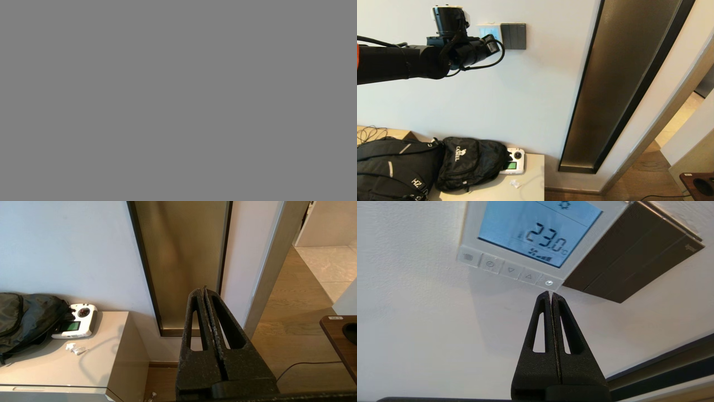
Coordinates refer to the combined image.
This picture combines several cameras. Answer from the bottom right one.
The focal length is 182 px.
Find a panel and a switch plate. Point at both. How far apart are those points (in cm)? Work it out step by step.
Panel: at (541, 243), depth ≈ 12.5 cm
Switch plate: at (631, 257), depth ≈ 14.3 cm
Gap in the image plane ≈ 7.3 cm
Depth gap = 14.3 - 12.5 = 1.8 cm
Total distance = sqrt(gap in the image plane^2 + depth gap^2) = sqrt(7.3^2 + 1.8^2) = 7.5 cm
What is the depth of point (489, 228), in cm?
11.4
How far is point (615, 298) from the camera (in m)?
0.187
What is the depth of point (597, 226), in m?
0.115
